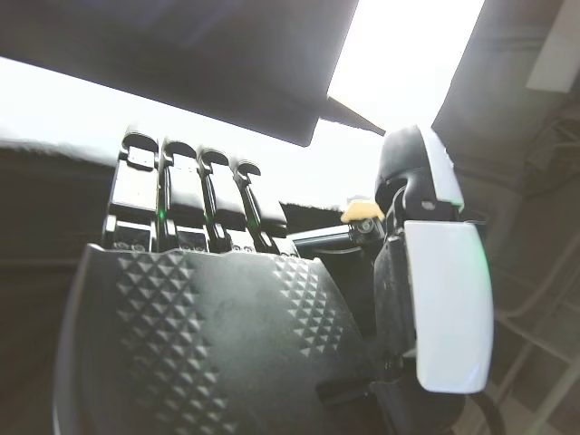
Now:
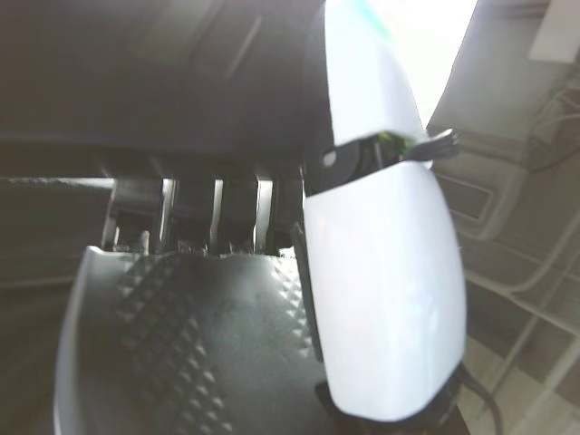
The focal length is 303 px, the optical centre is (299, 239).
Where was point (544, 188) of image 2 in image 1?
[539, 214]
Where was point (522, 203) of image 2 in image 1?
[517, 228]
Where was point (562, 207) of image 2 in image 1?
[557, 233]
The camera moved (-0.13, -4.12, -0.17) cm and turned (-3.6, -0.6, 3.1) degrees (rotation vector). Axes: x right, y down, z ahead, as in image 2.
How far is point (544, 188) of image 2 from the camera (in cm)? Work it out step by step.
In image 1: (539, 214)
Lens distortion: too large to triangulate
Depth ~ 184.8 cm
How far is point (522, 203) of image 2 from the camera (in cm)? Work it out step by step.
In image 1: (517, 228)
Lens distortion: small
Corrected for the turn = (517, 228) rotated by (3.6, 0.6, -3.1) degrees = (522, 197)
Parallax in y = 197 - 203 = -6 px, too small to triangulate
Depth ~ 193.6 cm
